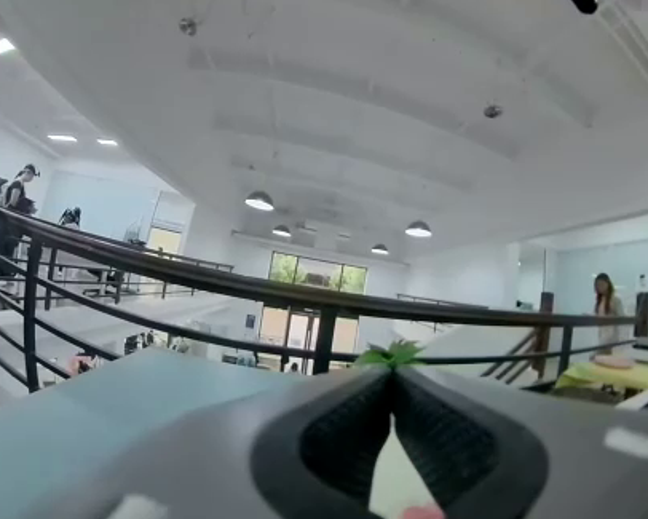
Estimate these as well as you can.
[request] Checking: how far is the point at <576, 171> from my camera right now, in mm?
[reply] about 2080 mm
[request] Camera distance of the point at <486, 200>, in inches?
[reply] about 164.2 in
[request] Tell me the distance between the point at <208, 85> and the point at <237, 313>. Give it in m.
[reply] about 6.774 m
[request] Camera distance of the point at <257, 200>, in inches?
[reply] about 169.6 in
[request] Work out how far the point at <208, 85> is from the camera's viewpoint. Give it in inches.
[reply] about 138.9 in
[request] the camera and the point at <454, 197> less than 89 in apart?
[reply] nope
